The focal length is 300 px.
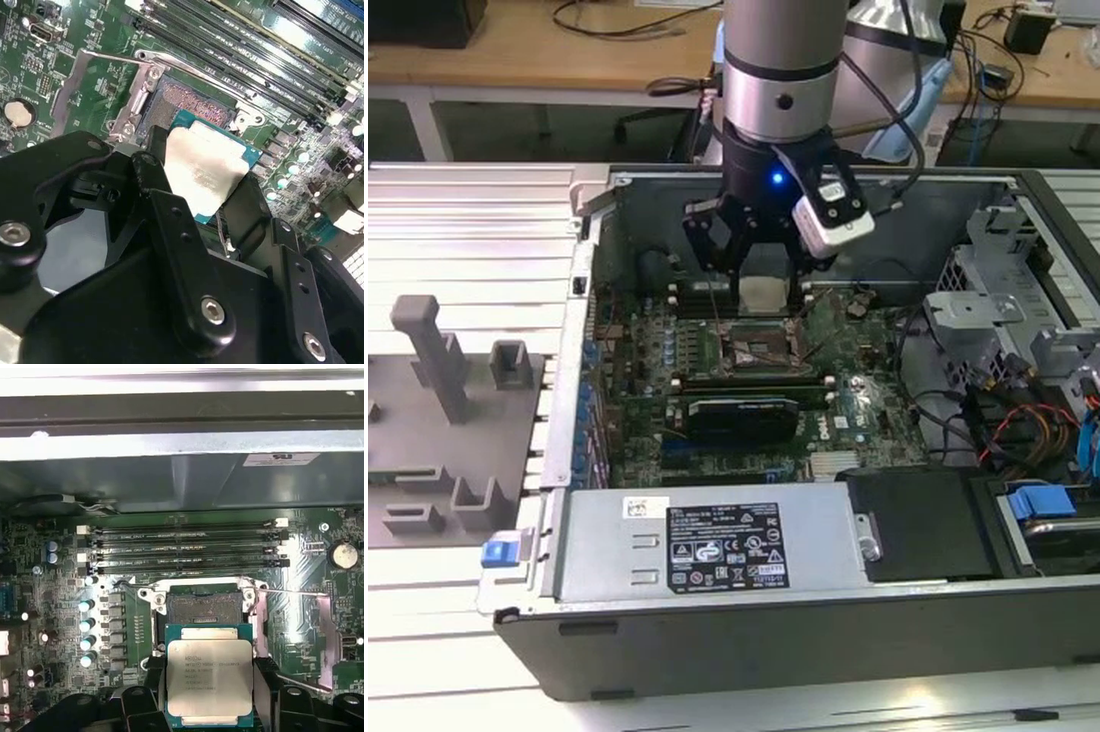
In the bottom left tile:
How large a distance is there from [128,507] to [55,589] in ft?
0.288

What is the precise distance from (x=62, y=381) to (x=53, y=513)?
0.512 feet

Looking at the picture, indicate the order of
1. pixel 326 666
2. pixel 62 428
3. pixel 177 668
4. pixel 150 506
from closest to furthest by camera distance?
pixel 62 428
pixel 177 668
pixel 326 666
pixel 150 506

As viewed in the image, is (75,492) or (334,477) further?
(75,492)

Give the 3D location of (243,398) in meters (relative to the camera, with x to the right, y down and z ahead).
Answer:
(0.019, -0.046, 0.090)

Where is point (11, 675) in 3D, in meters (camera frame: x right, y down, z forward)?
(-0.126, 0.093, 0.223)

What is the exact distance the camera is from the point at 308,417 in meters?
0.091

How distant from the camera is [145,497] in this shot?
196mm

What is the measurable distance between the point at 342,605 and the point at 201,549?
12.4 centimetres

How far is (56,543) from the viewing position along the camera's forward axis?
0.764 feet

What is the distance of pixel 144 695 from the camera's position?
0.340 ft

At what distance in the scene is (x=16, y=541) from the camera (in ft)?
0.786

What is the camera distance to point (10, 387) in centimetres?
9.2

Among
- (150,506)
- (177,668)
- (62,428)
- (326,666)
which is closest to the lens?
(62,428)

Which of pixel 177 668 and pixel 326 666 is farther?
pixel 326 666

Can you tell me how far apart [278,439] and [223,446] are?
0.057ft

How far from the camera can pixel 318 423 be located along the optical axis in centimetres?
9.1

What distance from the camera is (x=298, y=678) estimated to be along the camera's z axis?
23.5 cm

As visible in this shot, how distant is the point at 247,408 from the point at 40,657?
233 mm

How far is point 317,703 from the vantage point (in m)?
0.102

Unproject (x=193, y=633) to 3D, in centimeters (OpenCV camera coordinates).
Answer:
(0.6, 4.1, 14.9)

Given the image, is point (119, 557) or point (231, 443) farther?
point (119, 557)

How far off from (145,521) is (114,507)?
0.028m
